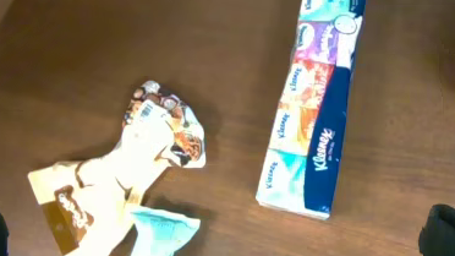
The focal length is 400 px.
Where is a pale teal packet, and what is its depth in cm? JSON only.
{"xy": [168, 229], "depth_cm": 42.9}
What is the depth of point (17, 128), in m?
0.560
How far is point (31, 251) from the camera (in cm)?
47.6
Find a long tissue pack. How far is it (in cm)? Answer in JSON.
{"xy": [297, 184], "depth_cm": 39.3}
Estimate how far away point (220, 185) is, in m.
0.464
